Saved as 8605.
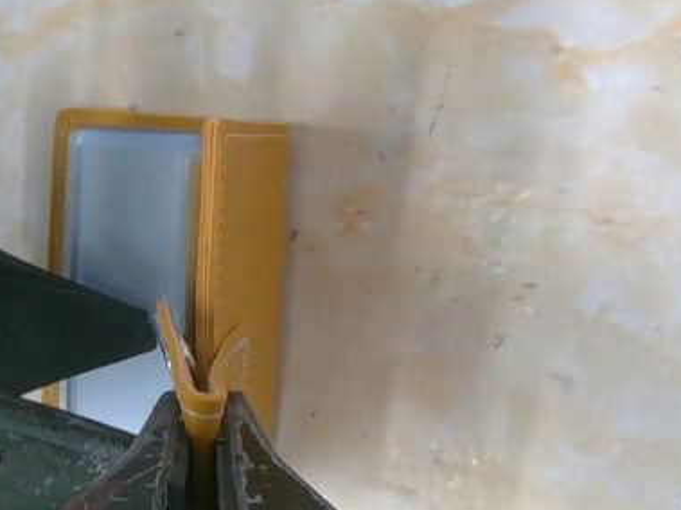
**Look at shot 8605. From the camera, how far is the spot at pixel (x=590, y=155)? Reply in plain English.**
Maybe 7.5 inches.

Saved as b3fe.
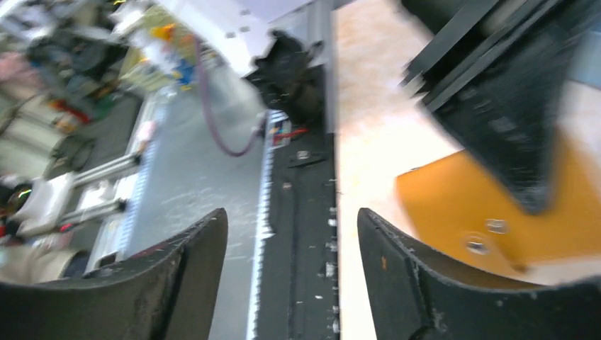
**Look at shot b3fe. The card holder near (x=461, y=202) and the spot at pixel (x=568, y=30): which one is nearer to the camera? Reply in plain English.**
The spot at pixel (x=568, y=30) is closest.

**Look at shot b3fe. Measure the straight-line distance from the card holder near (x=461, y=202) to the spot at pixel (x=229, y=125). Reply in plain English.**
I'd say 20.2 inches.

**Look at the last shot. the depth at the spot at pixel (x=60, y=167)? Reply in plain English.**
127.6 inches from the camera.

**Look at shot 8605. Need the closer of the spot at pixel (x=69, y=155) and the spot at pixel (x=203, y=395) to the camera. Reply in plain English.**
The nearer one is the spot at pixel (x=203, y=395).

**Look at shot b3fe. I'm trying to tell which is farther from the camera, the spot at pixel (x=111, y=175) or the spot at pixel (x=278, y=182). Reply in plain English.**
The spot at pixel (x=111, y=175) is deeper.

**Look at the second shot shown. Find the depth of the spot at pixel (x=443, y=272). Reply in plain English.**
Estimated at 3.0 inches.

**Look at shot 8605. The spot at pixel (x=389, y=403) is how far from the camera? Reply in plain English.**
Around 8.3 inches.

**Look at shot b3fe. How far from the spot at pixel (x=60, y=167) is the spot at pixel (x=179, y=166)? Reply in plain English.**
~136.6 inches

